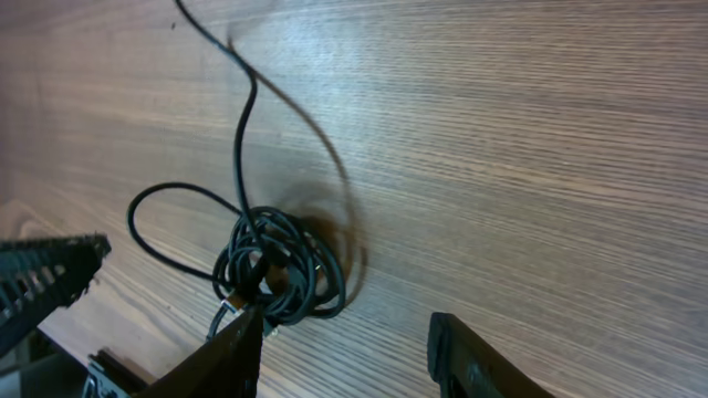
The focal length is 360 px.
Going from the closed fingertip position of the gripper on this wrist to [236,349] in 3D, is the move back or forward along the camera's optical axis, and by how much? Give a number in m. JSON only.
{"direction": "back", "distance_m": 0.022}

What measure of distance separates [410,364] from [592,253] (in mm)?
150

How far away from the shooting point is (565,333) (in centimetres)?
21.6

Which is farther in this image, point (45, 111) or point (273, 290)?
point (45, 111)

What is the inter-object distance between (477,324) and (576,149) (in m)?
0.13

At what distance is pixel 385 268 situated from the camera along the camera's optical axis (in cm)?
27.3

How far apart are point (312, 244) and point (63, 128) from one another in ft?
1.48

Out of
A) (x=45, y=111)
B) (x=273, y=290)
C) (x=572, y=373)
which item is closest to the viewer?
(x=572, y=373)

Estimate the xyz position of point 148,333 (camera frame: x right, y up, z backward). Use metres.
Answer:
(-0.263, -0.176, -0.463)

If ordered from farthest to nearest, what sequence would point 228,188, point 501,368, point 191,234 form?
point 191,234 > point 228,188 > point 501,368

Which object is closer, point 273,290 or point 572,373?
point 572,373

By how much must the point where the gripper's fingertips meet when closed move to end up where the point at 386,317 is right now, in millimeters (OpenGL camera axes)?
(28, -58, -183)

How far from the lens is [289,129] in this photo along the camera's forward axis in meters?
0.30

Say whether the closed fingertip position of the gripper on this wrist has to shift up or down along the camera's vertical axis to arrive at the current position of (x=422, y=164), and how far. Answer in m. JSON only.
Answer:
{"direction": "up", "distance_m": 0.058}

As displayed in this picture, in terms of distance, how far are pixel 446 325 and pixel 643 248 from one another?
0.17m

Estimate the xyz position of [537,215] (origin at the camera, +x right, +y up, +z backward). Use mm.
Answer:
(113, -10, -216)

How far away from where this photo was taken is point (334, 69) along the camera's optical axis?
0.27 m

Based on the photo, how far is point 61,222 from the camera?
1.796 feet

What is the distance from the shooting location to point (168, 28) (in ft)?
1.19

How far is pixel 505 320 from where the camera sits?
0.766 ft

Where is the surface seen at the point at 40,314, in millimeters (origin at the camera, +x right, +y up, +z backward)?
(-147, -55, -168)

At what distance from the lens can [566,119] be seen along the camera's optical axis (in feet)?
0.66

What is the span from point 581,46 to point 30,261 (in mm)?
299

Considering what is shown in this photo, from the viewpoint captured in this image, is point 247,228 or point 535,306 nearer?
point 535,306

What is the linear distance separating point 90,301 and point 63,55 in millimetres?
352

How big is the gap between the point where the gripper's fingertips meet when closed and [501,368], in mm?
42

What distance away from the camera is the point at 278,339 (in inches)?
13.48
